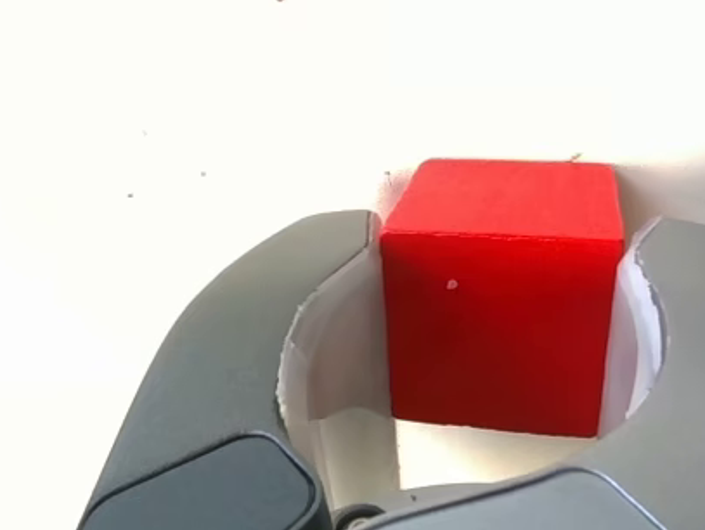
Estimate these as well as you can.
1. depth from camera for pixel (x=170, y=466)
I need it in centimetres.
The camera is 7.2 cm from pixel (x=170, y=466).
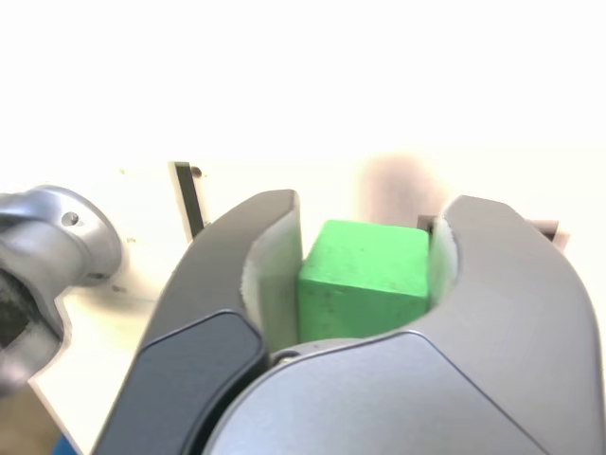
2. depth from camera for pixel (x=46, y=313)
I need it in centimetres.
The camera is 28.2 cm from pixel (x=46, y=313).
